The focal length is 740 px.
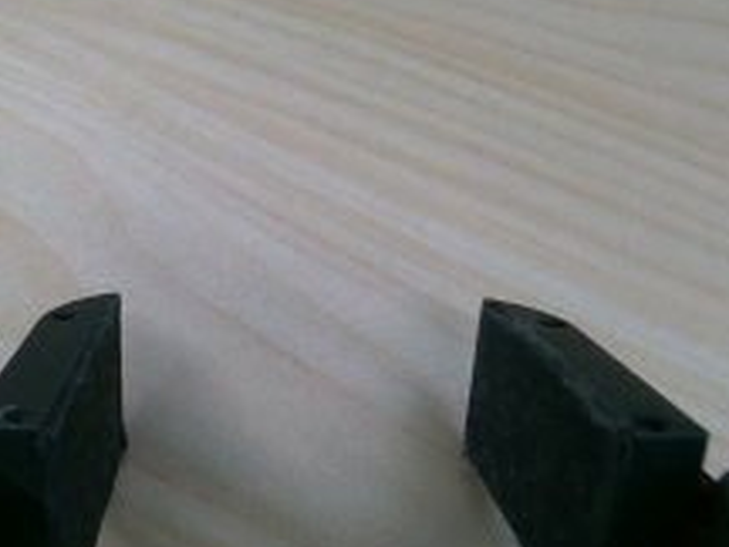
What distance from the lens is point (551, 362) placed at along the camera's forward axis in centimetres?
8.1

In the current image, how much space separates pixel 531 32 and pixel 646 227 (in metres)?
0.048

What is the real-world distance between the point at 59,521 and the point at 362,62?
0.364ft

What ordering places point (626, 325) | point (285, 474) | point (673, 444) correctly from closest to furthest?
point (673, 444), point (285, 474), point (626, 325)

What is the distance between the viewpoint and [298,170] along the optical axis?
133 millimetres

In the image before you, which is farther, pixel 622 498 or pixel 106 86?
pixel 106 86

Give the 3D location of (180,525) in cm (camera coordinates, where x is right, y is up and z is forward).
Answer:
(-2.6, -3.5, 9.9)

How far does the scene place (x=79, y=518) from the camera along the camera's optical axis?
0.221 ft

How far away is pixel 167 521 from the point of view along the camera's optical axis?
0.325ft

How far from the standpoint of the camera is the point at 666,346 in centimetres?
12.9

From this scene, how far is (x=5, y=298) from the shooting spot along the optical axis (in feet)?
0.359

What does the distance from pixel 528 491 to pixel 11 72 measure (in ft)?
0.377

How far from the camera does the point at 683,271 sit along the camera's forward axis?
0.137 m

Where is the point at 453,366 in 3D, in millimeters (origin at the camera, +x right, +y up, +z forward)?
(13, -15, 120)

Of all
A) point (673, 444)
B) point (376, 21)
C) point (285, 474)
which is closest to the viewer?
point (673, 444)

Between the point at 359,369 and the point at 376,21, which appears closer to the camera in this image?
the point at 359,369

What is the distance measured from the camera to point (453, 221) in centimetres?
13.3

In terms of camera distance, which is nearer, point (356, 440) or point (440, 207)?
point (356, 440)

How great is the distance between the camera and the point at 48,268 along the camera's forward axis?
11.4cm

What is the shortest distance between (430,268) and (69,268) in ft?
0.198

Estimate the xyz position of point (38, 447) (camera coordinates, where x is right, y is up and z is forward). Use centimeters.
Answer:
(-2.7, -1.5, 5.7)

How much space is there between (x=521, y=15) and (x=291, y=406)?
0.099 m

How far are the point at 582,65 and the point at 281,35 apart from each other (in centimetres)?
6.0
